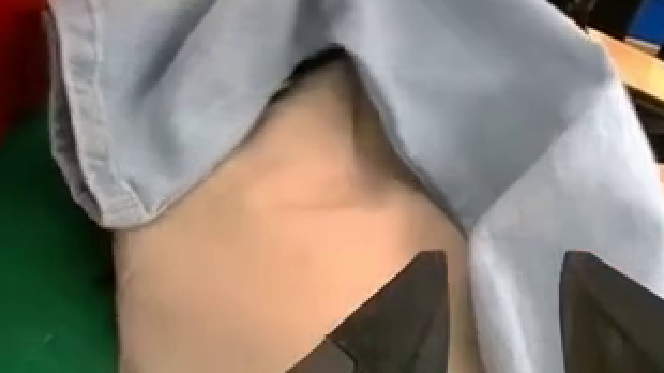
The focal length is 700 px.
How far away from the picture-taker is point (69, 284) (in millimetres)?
300

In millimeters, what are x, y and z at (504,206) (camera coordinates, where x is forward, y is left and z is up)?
(266, -68, -8)

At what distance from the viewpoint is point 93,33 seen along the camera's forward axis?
0.298 meters

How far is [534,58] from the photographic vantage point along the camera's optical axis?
27.0cm

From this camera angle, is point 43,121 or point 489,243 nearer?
point 489,243

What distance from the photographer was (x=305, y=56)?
1.024 feet

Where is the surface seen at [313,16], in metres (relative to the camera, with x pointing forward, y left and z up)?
(0.305, 0.007, 0.075)

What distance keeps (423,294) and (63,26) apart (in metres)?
0.252

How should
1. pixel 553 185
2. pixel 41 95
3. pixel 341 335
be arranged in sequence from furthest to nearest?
pixel 41 95 → pixel 553 185 → pixel 341 335

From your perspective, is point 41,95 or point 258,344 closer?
point 258,344

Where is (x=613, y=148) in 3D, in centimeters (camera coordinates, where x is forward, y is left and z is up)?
(24.7, -10.5, 1.4)

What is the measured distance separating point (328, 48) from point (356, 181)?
6.2 centimetres

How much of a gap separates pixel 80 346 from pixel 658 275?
217 mm

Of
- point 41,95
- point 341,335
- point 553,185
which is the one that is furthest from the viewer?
point 41,95

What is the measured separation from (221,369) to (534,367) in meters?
0.112

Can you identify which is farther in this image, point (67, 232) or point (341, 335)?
point (67, 232)

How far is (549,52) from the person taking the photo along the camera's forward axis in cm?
26.6

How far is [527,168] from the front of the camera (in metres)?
0.266

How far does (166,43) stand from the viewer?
30.5cm

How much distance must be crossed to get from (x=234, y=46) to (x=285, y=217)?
7.6 cm

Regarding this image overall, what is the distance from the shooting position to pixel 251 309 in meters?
0.262

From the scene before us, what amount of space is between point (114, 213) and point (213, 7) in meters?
0.094

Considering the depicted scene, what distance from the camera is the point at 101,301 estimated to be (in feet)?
0.975
